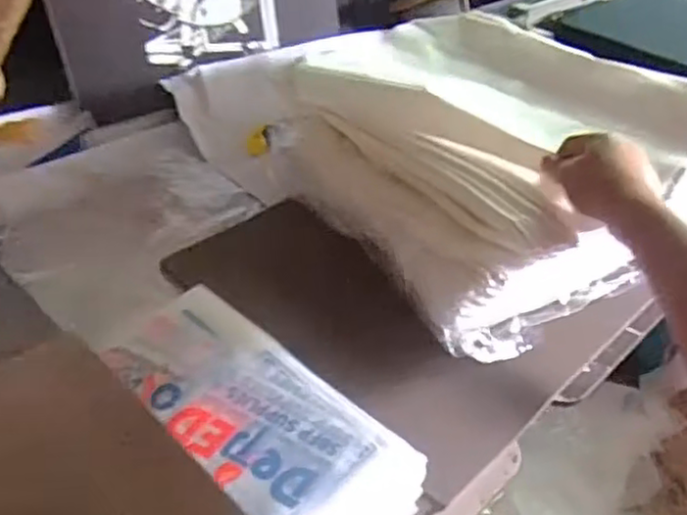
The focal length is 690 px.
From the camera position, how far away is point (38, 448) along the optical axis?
1.368ft

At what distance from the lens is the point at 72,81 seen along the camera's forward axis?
834 mm

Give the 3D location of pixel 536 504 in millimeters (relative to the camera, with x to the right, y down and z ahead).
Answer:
(395, 506, 1377)

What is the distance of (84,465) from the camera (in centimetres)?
40.7

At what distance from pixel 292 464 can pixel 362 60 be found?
1.669 ft

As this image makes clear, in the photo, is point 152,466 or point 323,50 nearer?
point 152,466

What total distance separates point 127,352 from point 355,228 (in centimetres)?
25.0

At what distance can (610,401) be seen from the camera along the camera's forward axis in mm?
1393

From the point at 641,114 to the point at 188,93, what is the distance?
55.8 cm

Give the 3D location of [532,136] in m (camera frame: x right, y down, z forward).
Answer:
(0.186, -0.119, 0.668)

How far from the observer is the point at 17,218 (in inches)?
30.74

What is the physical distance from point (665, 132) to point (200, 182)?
547 millimetres

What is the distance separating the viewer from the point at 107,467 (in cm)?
40.6

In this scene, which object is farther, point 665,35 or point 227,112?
point 665,35

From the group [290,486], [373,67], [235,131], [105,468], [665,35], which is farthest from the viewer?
[665,35]

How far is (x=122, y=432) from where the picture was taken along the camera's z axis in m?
0.423

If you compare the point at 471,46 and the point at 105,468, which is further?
the point at 471,46

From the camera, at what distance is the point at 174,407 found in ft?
1.771

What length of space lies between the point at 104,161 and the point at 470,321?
49.1 centimetres

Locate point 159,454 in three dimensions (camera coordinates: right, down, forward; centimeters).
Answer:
(-10.7, 11.5, 41.1)

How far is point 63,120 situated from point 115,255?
7.48 inches

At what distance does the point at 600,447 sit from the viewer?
1388mm

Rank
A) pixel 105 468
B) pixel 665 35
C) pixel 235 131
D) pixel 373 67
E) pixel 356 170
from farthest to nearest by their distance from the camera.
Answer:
1. pixel 665 35
2. pixel 235 131
3. pixel 373 67
4. pixel 356 170
5. pixel 105 468
